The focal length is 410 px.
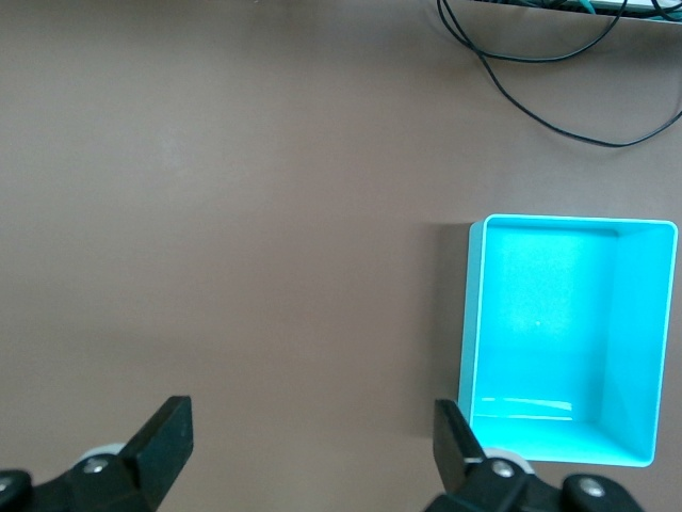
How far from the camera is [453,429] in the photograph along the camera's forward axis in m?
0.124

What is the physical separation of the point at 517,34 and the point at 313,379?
59.0cm

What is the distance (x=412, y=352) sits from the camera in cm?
62.9

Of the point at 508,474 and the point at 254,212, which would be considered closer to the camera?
the point at 508,474

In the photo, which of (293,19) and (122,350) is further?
(122,350)

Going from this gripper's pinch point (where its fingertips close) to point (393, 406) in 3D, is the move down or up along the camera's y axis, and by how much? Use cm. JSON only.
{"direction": "down", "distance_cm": 17.1}

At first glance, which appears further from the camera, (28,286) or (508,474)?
(28,286)

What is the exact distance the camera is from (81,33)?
1.993ft

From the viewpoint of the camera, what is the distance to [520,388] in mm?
628

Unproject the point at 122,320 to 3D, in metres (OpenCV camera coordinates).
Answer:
(-0.346, 0.098, 0.641)

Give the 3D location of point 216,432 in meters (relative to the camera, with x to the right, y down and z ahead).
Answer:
(-0.201, 0.277, 0.650)

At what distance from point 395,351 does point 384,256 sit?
146 mm

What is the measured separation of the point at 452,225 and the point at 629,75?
1.080ft

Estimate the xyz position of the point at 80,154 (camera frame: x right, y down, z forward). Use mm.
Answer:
(-401, -158, 622)

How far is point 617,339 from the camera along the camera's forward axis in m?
0.609

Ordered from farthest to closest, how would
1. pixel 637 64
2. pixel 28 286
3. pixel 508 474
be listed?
pixel 28 286
pixel 637 64
pixel 508 474

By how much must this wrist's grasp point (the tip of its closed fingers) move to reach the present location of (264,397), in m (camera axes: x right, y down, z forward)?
(-0.112, 0.158, 0.479)

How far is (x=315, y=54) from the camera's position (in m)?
0.600

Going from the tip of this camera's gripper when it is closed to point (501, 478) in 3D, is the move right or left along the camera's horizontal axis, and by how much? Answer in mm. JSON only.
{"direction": "right", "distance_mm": 49}

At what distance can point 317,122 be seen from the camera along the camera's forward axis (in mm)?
607

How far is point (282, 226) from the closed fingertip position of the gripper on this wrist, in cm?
47.6

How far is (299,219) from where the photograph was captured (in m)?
0.619

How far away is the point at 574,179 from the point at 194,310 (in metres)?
0.604

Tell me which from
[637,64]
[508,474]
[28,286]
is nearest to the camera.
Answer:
[508,474]

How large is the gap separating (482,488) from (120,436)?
0.720m

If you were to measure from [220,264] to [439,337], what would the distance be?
352mm

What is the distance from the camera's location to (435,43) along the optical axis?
0.592 meters
